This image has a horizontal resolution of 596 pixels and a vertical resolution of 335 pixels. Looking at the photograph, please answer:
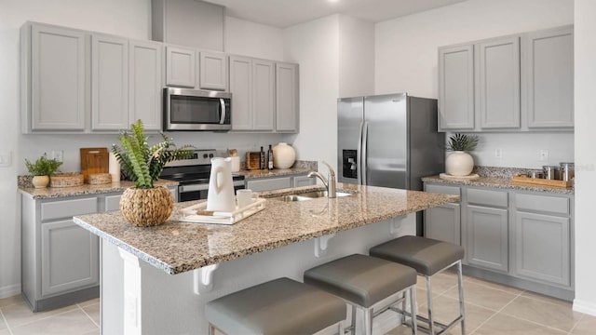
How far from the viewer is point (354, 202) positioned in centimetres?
247

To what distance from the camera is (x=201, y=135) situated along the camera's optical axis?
182 inches

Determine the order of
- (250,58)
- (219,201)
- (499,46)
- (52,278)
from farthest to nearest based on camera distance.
(250,58)
(499,46)
(52,278)
(219,201)

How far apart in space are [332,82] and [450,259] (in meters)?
2.90

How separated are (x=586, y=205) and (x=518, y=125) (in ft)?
3.10

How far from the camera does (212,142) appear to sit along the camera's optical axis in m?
4.76

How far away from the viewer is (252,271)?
197cm

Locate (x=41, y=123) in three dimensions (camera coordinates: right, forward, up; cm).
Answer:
(-203, 332, 35)

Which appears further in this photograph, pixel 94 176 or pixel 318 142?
pixel 318 142

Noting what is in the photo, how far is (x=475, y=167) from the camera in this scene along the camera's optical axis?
14.1ft

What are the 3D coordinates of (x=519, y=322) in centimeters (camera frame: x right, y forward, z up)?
(154, 292, -108)

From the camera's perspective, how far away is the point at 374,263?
2.10 m

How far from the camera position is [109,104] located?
365 cm

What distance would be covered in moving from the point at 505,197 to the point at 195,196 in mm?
2771

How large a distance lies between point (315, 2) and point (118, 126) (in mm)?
2341

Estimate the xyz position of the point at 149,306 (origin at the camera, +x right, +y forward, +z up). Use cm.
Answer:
(-59, 166, -55)

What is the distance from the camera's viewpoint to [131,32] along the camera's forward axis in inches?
161

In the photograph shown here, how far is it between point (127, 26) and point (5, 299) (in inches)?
103

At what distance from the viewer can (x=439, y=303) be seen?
323 centimetres

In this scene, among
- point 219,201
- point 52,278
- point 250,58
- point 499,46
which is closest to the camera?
point 219,201

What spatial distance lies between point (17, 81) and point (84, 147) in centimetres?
74

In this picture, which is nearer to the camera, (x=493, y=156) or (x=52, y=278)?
(x=52, y=278)
